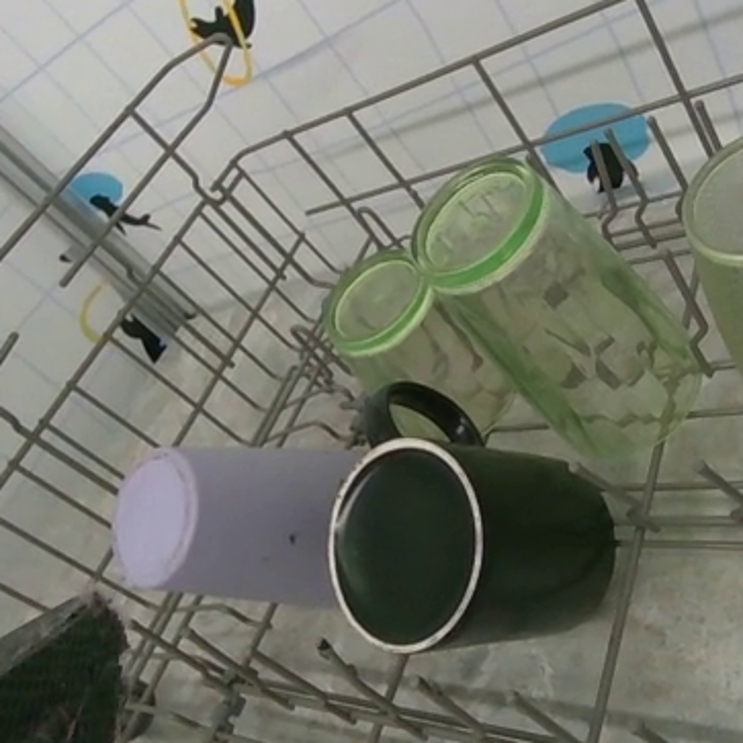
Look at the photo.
Could you tell me how far to the left or right the green tumbler at (549, 301) is from the fingers (inches)? Answer in a sentence.
Answer:
In the left-right direction, the green tumbler at (549, 301) is displaced from the claw by 0.7 in right.
How far must I translate sideways so my jaws align with the black handled mug at (463, 543) (inches)? Answer in a sentence.
Answer:
The sideways correction needed to align the end effector with the black handled mug at (463, 543) is 0.5 in left.
Is the green tumbler at (549, 301) still farther away than 20 in along the line the tool tip is pointing? Write 1 for yes and 0 for no.
Answer:
0
